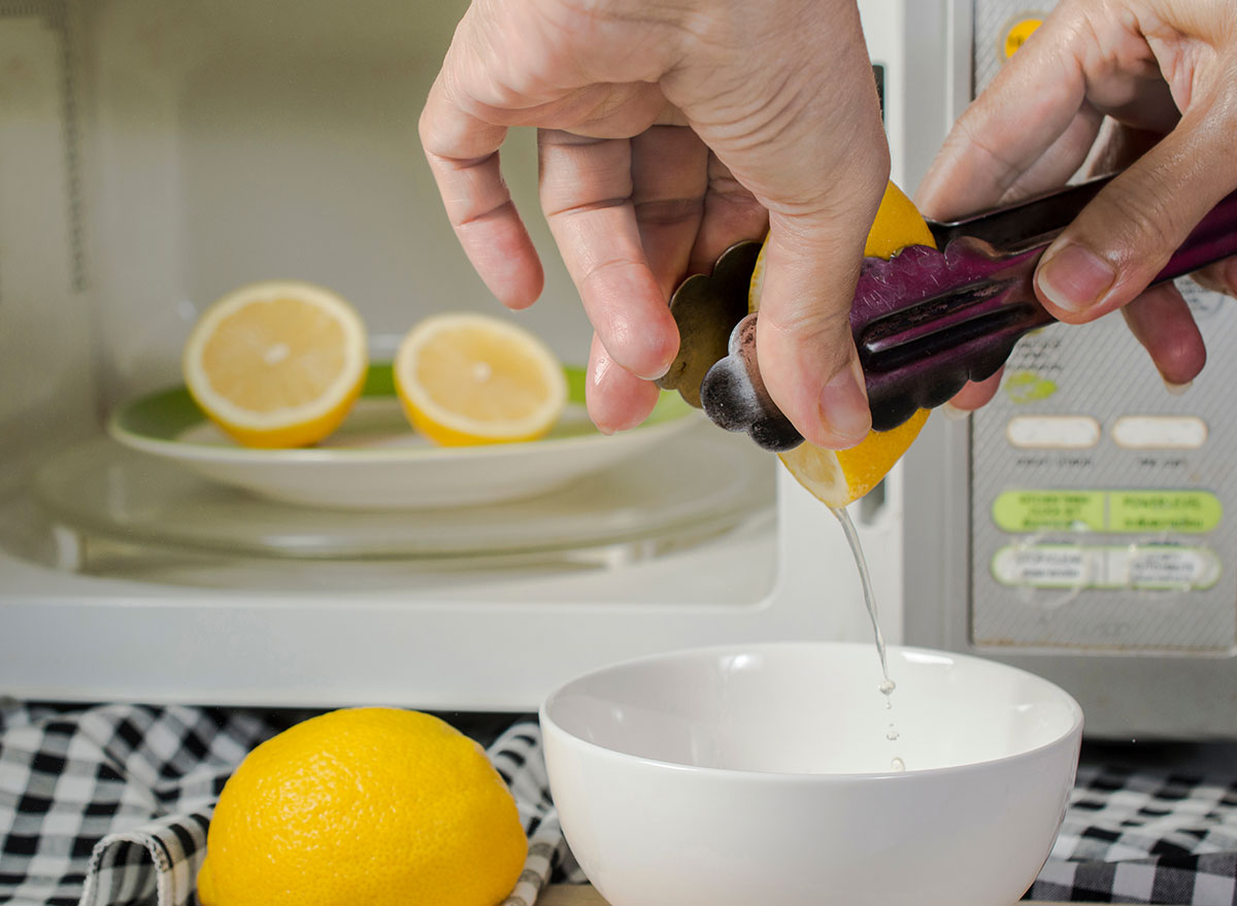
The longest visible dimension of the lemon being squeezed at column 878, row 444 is 7.6 centimetres.
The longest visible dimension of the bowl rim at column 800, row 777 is 12.0 centimetres.
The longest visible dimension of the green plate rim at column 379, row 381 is 21.7 centimetres.
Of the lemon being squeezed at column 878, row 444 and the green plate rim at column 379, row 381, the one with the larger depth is the green plate rim.
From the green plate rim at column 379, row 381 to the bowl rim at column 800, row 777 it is 38.6 centimetres.
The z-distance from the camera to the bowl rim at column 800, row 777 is 38.3 centimetres.
